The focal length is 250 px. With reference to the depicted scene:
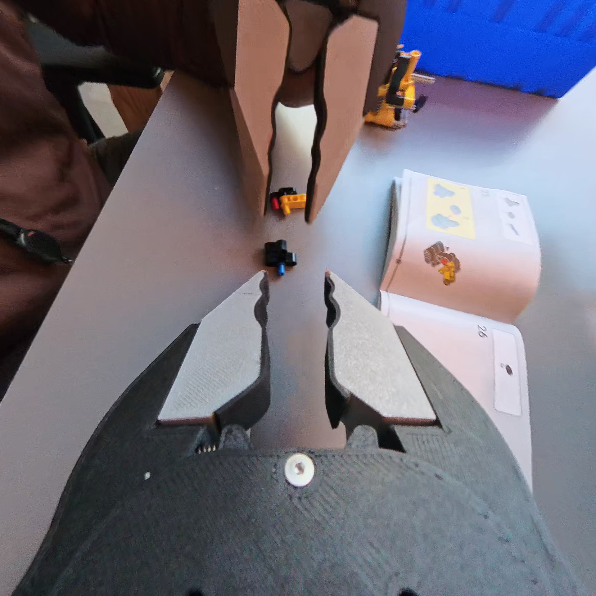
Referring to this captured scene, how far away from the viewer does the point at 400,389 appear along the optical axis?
7.1 centimetres

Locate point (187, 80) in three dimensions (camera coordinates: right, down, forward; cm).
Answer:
(-11.3, -22.2, 25.5)

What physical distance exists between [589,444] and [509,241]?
139 millimetres

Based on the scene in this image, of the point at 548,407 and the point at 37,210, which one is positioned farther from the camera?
the point at 37,210

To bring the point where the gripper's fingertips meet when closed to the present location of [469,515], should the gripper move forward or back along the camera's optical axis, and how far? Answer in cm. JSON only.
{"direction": "back", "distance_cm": 10.9}

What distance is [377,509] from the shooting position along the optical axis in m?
0.045

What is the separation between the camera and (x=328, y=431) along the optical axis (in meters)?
0.147

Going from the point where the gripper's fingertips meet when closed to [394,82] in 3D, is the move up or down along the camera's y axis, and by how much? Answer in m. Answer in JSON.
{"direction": "up", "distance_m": 0.176}

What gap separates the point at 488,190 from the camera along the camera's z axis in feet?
0.684

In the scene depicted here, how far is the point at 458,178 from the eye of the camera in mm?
239

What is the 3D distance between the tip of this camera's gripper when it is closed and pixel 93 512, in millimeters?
125

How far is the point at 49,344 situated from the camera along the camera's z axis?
150 mm

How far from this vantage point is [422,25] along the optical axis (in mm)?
263

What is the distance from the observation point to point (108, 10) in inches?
8.85

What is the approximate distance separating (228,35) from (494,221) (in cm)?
20.6

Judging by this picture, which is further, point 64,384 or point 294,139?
point 294,139

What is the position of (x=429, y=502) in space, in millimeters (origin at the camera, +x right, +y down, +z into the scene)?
(24, 37, 45)

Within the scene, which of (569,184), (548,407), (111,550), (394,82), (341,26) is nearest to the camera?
(111,550)

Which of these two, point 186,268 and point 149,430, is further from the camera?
point 186,268

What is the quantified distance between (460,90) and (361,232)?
0.256 meters

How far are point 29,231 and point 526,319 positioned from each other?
0.405m

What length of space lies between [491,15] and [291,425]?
41.9 cm

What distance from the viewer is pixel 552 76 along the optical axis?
0.946 feet

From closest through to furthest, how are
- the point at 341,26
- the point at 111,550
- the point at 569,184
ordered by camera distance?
the point at 111,550 < the point at 341,26 < the point at 569,184

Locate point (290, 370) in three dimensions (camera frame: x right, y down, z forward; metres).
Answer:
(-0.005, 0.046, 0.158)

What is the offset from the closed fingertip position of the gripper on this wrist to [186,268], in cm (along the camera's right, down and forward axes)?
(-7.9, -0.7, 2.5)

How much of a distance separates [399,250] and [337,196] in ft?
0.253
